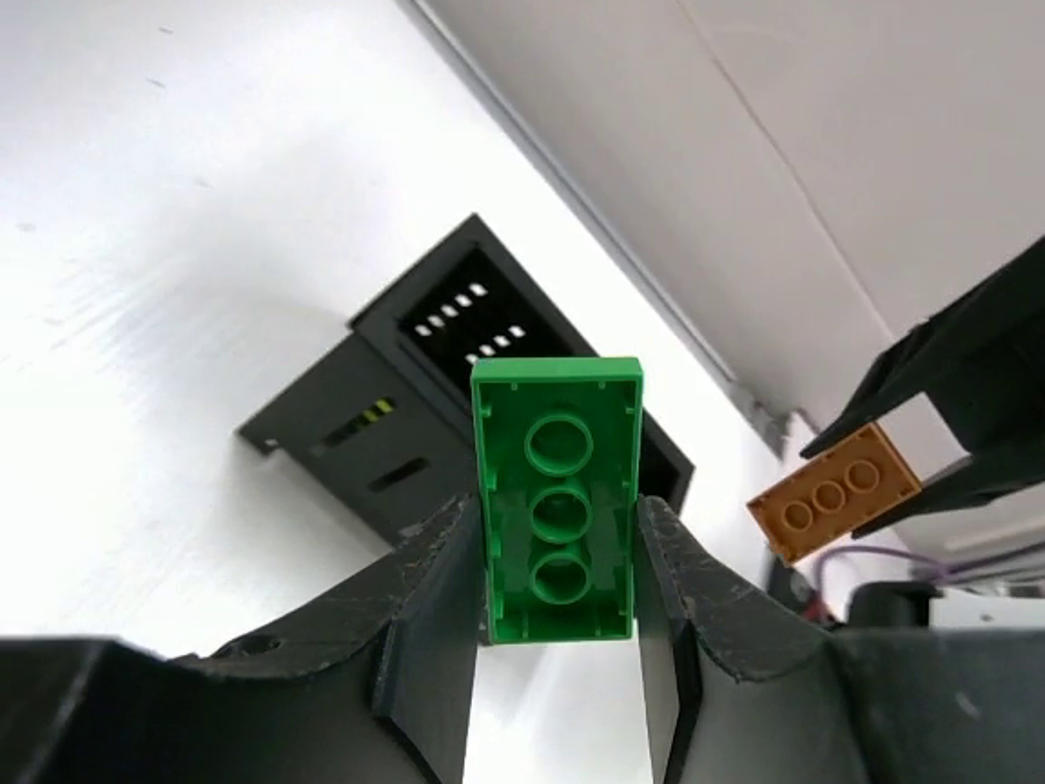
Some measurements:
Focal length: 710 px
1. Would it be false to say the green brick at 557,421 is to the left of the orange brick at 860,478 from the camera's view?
no
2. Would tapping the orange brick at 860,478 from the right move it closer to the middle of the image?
yes
